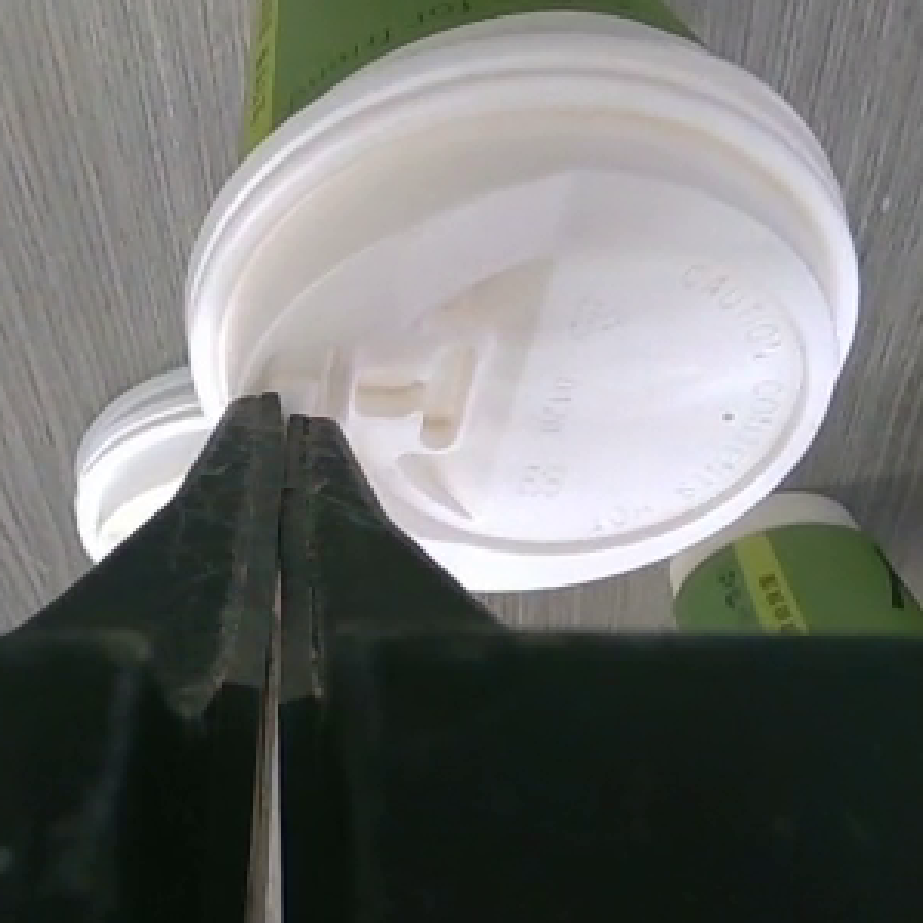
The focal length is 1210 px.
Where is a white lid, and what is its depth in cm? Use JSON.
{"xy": [541, 251], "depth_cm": 13.0}
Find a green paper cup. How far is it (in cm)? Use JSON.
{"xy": [797, 569], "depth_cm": 34.6}
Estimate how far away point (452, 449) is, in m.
0.148
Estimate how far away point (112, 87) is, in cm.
26.2
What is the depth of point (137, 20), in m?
0.252
